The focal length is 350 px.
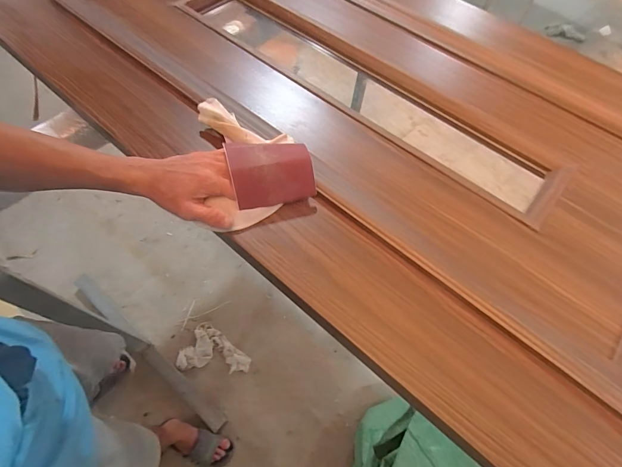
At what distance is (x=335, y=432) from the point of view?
4.026 ft

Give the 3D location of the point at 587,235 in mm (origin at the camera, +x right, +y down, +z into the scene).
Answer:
(357, 3, 452)

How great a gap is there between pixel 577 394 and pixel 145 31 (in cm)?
81.8

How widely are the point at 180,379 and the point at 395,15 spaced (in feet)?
4.123

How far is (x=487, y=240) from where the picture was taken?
0.438m

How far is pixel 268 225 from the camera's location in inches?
17.10

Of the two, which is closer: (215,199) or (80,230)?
(215,199)

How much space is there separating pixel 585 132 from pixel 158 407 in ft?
4.704

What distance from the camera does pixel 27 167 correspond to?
38.2cm

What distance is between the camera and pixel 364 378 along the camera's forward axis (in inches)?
51.70

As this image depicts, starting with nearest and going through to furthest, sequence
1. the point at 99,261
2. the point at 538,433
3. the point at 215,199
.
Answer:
the point at 538,433
the point at 215,199
the point at 99,261

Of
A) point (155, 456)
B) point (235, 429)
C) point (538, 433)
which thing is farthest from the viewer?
point (235, 429)

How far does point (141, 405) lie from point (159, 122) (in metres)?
1.133

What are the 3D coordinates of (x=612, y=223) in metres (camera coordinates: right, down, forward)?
(0.399, -0.014, 0.464)

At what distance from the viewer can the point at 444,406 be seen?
0.343 metres

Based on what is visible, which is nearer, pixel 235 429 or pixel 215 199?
pixel 215 199

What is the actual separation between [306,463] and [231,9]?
4.346ft

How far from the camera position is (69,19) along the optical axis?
0.637m

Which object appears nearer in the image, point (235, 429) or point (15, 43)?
point (15, 43)

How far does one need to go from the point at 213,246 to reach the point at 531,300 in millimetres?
1288

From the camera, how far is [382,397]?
1.283 metres

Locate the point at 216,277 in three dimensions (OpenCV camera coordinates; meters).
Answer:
(-0.396, 0.184, 1.468)

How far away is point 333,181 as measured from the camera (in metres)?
0.468
